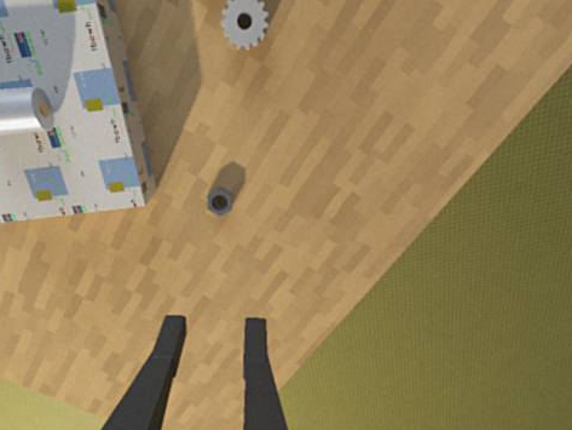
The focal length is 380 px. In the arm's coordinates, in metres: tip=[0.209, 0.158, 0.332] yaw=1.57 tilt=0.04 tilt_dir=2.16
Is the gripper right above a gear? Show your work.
Gear: at (244, 9)
Going straight down, the gripper lands at: (234, 150)
Offset right in the picture ≈ 0.008 m
Offset up in the picture ≈ 0.116 m
Picture right, in the arm's axes = (cos(yaw), sin(yaw)) = (cos(1.57), sin(1.57)) = (0.001, 1.000)
Picture up, in the arm's axes = (-sin(yaw), cos(yaw)) = (-1.000, 0.001)
Move = offset right × picture right + offset up × picture up = 0.008 × (0.001, 1.000) + 0.116 × (-1.000, 0.001) = (-0.116, 0.008) m
Target = tip + move = (0.209, 0.158) + (-0.116, 0.008) = (0.093, 0.166) m
Distance to move = √((-0.116)² + 0.008²) = 0.116 m
Lined up (within 0.02 m)? 0.116 ≥ 0.02, so no
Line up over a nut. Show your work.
Nut: at (215, 207)
Going straight down, the gripper lands at: (234, 150)
Offset right in the picture ≈ -0.020 m
Offset up in the picture ≈ -0.058 m
Picture right, in the arm's axes = (cos(yaw), sin(yaw)) = (cos(1.57), sin(1.57)) = (0.001, 1.000)
Picture up, in the arm's axes = (-sin(yaw), cos(yaw)) = (-1.000, 0.001)
Move = offset right × picture right + offset up × picture up = -0.020 × (0.001, 1.000) + (-0.058) × (-1.000, 0.001) = (0.058, -0.020) m
Target = tip + move = (0.209, 0.158) + (0.058, -0.020) = (0.267, 0.138) m
Distance to move = √(0.058² + (-0.020)²) = 0.061 m
Lined up before moving (within 0.02 m)? 0.061 ≥ 0.02, so no
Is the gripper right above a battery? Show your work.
Battery: at (4, 112)
Going straight down, the gripper lands at: (234, 150)
Offset right in the picture ≈ -0.175 m
Offset up in the picture ≈ 0.041 m
Picture right, in the arm's axes = (cos(yaw), sin(yaw)) = (cos(1.57), sin(1.57)) = (0.001, 1.000)
Picture up, in the arm's axes = (-sin(yaw), cos(yaw)) = (-1.000, 0.001)
Move = offset right × picture right + offset up × picture up = -0.175 × (0.001, 1.000) + 0.041 × (-1.000, 0.001) = (-0.041, -0.175) m
Target = tip + move = (0.209, 0.158) + (-0.041, -0.175) = (0.168, -0.017) m
Distance to move = √((-0.041)² + (-0.175)²) = 0.180 m
Lined up (within 0.02 m)? 0.180 ≥ 0.02, so no
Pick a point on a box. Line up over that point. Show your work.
Box: at (51, 57)
Going straight down, the gripper lands at: (234, 150)
Offset right in the picture ≈ -0.146 m
Offset up in the picture ≈ 0.079 m
Picture right, in the arm's axes = (cos(yaw), sin(yaw)) = (cos(1.57), sin(1.57)) = (0.001, 1.000)
Picture up, in the arm's axes = (-sin(yaw), cos(yaw)) = (-1.000, 0.001)
Move = offset right × picture right + offset up × picture up = -0.146 × (0.001, 1.000) + 0.079 × (-1.000, 0.001) = (-0.079, -0.146) m
Target = tip + move = (0.209, 0.158) + (-0.079, -0.146) = (0.130, 0.012) m
Distance to move = √((-0.079)² + (-0.146)²) = 0.166 m
Lined up before moving (within 0.02 m)? 0.166 ≥ 0.02, so no
